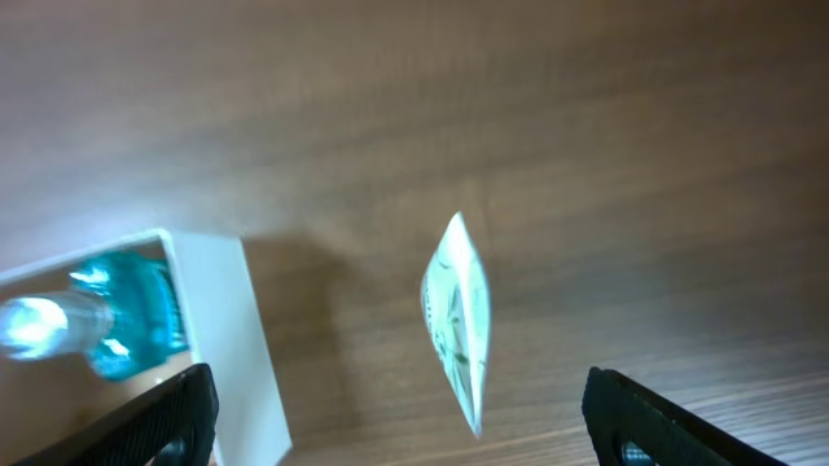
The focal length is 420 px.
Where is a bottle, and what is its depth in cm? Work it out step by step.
Location: (110, 319)
Opposite edges: (73, 271), (102, 377)
Size in pixels = √((102 − 73)² + (377 − 271)²) = 110 px
Real size ≈ 6.2 cm
Depth = focal length × real size / size in pixels = 420 × 6.2 / 110 = 23.7 cm
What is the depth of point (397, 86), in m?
0.372
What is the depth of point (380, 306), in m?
0.358
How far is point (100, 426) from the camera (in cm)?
6.3
